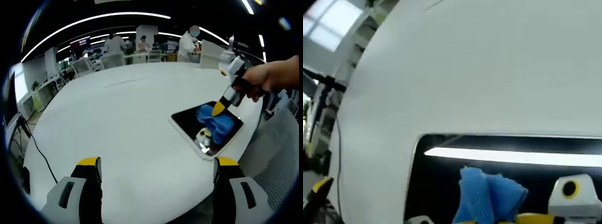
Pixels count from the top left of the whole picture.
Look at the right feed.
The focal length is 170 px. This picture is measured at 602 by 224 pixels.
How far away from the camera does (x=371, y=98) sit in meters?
0.390

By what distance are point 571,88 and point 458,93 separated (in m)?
0.123

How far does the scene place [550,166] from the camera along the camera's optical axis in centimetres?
10.8

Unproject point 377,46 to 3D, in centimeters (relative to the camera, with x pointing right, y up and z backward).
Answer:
(-29.7, 26.5, -60.1)

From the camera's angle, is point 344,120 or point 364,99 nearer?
point 364,99

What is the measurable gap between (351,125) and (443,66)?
0.339m

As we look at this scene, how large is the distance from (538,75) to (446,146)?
116 mm

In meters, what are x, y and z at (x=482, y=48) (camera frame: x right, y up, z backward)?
(0.036, 0.083, -0.214)

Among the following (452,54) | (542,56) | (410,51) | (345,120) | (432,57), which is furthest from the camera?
(345,120)

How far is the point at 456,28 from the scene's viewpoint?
0.277m

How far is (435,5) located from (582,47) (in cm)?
39.5

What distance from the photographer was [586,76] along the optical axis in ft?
0.393

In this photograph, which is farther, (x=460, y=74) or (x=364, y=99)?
(x=364, y=99)

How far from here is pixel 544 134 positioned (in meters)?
0.124

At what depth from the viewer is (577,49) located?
0.439 feet

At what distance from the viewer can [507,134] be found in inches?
5.54

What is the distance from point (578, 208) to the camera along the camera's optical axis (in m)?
0.077
